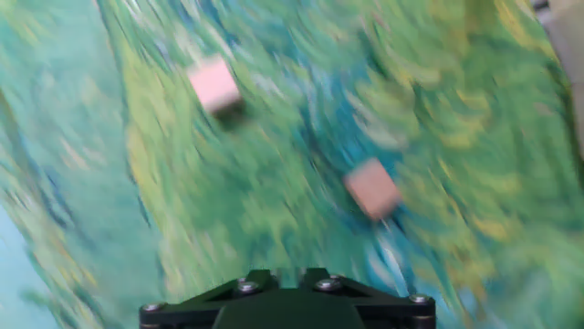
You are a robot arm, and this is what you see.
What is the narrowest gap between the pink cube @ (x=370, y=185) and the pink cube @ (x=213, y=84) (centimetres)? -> 10.1 cm.
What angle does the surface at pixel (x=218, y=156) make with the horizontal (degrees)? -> 0°.
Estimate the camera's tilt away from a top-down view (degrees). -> 1°.
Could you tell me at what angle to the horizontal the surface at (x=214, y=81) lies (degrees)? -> 1°.
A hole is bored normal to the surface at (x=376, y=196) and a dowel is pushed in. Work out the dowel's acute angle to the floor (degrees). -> 88°.
